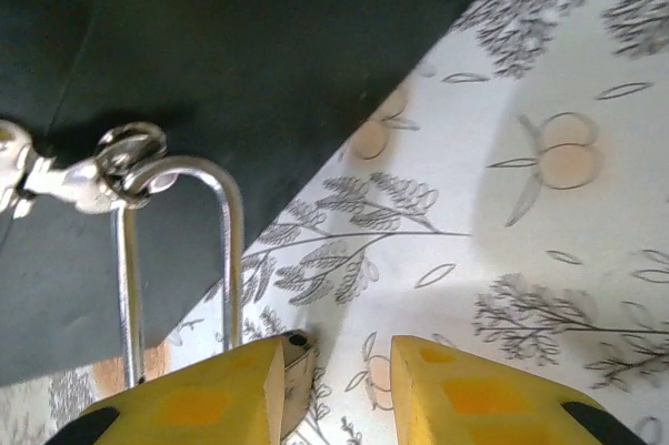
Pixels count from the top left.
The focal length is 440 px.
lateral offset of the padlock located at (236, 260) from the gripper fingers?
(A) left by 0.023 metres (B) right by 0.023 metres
(A)

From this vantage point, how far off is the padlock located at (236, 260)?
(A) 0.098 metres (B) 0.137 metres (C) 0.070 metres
(A)

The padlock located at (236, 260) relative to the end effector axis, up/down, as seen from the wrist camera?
Up by 0.017 metres

